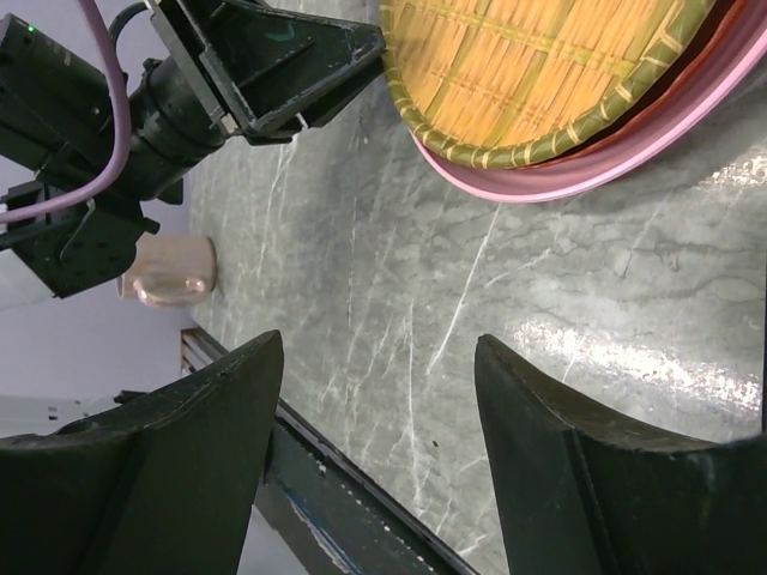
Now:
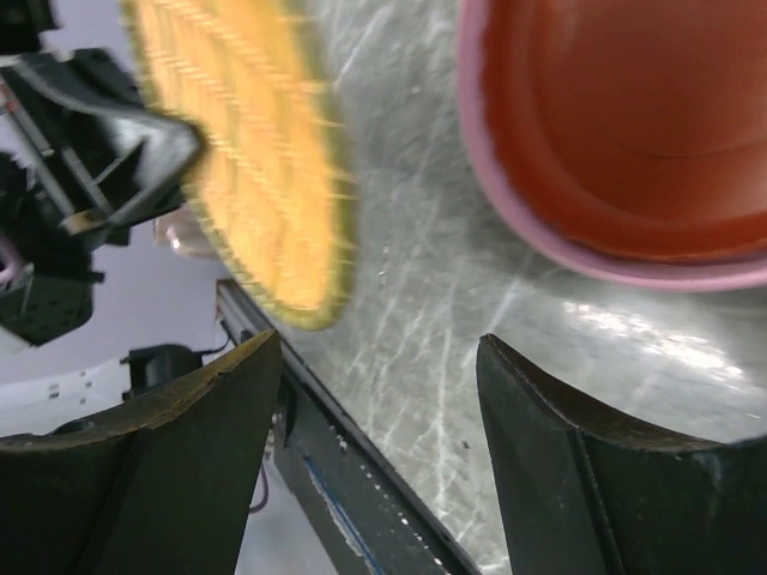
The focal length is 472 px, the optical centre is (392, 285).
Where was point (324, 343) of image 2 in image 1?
[297, 374]
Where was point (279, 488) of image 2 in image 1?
[261, 525]
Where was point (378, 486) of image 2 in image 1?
[359, 501]
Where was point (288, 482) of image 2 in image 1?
[269, 518]
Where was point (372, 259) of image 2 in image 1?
[338, 290]
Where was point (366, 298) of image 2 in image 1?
[334, 327]
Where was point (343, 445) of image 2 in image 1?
[322, 468]
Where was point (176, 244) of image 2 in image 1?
[144, 295]
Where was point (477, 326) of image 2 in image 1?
[435, 336]
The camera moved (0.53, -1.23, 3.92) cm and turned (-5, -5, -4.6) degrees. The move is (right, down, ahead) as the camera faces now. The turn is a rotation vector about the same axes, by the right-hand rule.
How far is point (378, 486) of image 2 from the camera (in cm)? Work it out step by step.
Match in image 1: (359, 501)
Lens distortion: small
Corrected for the turn = (359, 501) rotated by (5, 5, 4.6) degrees = (386, 451)
Disparity in y = 451 − 486 = -35 px
Pixels from centre = 451 − 285 = 166 px
Depth = (focal length × move down − pixels from centre × move ahead) / disparity = (472 × (-1.23) − 166 × 3.92) / (-35) = (-580.56 − 650.72) / (-35) = -1231.28 / (-35) = 35.2 cm
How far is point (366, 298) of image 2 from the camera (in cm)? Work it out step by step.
Match in image 1: (334, 327)
Lens distortion: small
Corrected for the turn = (334, 327) rotated by (5, 5, 4.6) degrees = (374, 282)
Disparity in y = 282 − 298 = -16 px
Pixels from centre = 282 − 285 = -3 px
Depth = (focal length × move down − pixels from centre × move ahead) / disparity = (472 × (-1.23) − (-3) × 3.92) / (-16) = (-580.56 − (-11.76)) / (-16) = -568.8 / (-16) = 35.5 cm
